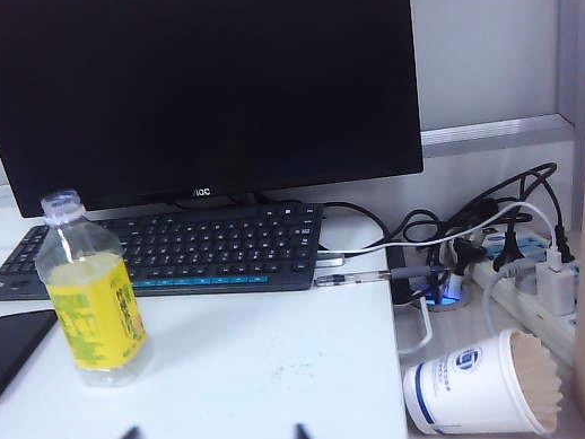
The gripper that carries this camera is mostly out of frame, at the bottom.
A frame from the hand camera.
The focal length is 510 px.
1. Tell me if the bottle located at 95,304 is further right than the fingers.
no
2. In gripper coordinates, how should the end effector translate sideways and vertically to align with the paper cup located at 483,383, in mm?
155 millimeters right, then 200 millimeters down
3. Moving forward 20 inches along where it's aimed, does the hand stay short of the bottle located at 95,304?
no
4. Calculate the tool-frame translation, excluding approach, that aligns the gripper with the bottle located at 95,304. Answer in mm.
140 millimeters left, then 193 millimeters down
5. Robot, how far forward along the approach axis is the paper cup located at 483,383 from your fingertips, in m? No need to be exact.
0.19 meters
